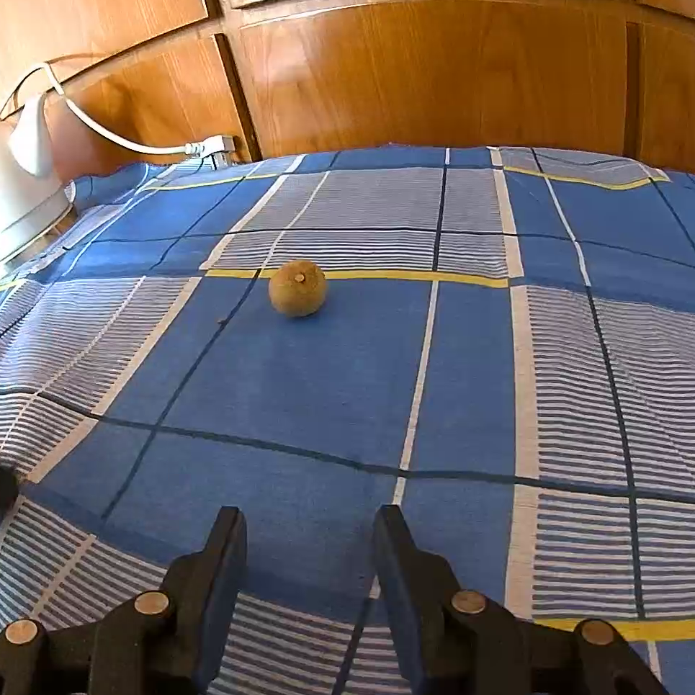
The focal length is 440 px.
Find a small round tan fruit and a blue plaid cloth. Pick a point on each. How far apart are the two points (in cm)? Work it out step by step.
Small round tan fruit: at (299, 282), depth ≈ 18.8 cm
Blue plaid cloth: at (615, 383), depth ≈ 14.0 cm
Difference in the image plane ≈ 12.9 cm
Depth difference = 18.8 - 14.0 = 4.8 cm
Distance = √(difference in the image plane² + depth difference²) = √(12.9² + 4.8²) = 13.8 cm
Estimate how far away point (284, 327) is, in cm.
19.7
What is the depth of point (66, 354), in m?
0.217
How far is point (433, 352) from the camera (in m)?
0.169
